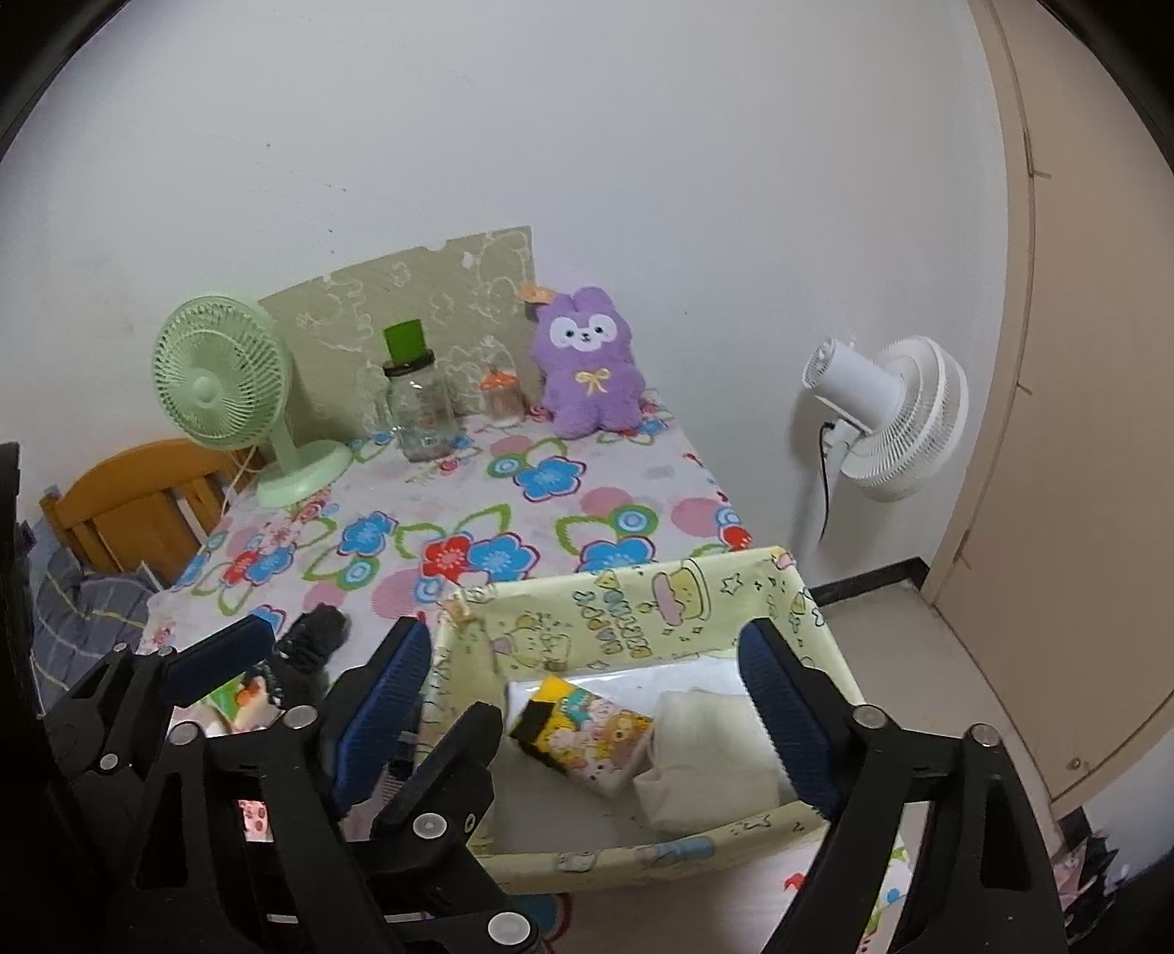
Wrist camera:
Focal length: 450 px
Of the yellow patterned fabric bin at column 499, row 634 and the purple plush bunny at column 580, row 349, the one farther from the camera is the purple plush bunny.
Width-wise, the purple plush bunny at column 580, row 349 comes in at 12.2 centimetres.
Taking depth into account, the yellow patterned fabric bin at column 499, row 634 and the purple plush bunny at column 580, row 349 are 42.2 centimetres apart.
